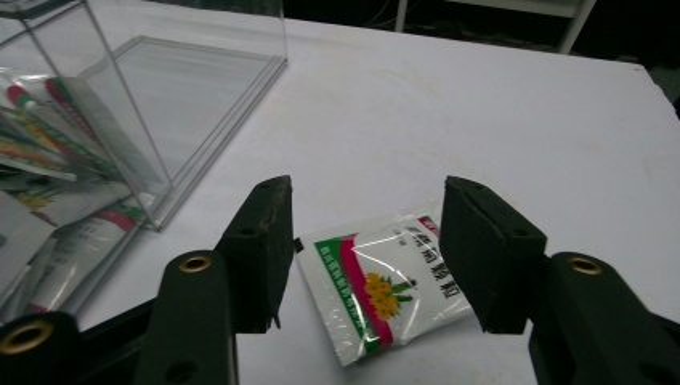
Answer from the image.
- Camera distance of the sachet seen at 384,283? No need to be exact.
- 16 cm
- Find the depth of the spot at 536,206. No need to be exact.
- 20 cm
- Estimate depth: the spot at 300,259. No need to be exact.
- 17 cm
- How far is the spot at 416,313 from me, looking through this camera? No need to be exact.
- 15 cm
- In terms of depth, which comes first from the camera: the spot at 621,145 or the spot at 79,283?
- the spot at 79,283
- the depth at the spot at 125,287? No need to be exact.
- 16 cm
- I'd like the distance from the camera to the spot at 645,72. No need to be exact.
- 31 cm
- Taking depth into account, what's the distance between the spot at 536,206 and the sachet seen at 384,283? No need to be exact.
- 11 cm
